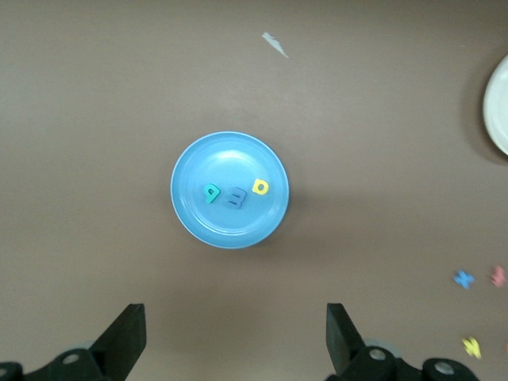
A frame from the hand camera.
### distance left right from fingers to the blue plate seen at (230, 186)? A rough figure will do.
Something like 3cm left.

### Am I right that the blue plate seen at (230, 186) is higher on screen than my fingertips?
Yes.

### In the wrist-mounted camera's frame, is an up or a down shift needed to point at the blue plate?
Move the hand up.

